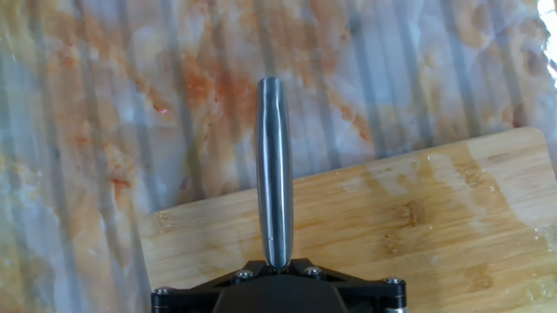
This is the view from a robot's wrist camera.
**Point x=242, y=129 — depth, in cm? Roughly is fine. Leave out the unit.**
34

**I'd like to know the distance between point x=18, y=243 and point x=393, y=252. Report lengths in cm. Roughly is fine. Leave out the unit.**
32

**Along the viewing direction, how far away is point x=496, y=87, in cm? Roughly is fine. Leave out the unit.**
34

